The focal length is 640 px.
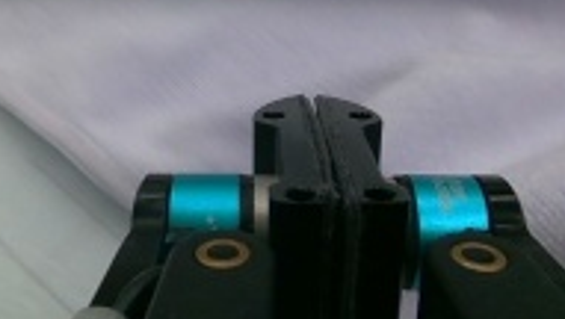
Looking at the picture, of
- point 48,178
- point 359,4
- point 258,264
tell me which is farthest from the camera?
point 359,4

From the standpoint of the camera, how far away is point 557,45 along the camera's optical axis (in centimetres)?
18.7

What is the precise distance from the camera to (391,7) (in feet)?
0.629

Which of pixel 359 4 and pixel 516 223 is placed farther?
pixel 359 4

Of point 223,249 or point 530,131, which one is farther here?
point 530,131

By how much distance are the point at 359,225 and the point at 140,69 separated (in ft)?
0.377

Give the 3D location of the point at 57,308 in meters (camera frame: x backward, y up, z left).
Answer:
(-0.149, -0.035, 0.053)

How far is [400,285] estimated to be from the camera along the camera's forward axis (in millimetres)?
86

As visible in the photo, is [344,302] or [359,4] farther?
[359,4]

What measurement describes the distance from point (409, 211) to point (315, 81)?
0.319 feet

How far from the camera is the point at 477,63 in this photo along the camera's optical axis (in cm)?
17.8

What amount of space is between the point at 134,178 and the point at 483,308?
0.362ft

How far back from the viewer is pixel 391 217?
0.271 feet

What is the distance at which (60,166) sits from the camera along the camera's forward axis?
0.166m

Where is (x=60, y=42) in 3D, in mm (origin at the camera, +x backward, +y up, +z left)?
(-184, 34, 65)

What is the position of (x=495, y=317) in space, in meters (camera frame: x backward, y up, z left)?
(-0.066, -0.016, -0.021)

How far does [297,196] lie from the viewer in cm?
8.5

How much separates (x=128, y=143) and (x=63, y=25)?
4.7cm

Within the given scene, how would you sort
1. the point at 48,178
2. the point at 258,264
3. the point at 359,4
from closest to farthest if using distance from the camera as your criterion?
the point at 258,264, the point at 48,178, the point at 359,4

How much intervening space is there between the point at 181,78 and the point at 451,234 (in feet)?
0.379

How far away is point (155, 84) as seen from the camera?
0.178 m

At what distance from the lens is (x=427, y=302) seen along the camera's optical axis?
0.250 feet

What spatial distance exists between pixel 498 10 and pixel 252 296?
15.2 centimetres
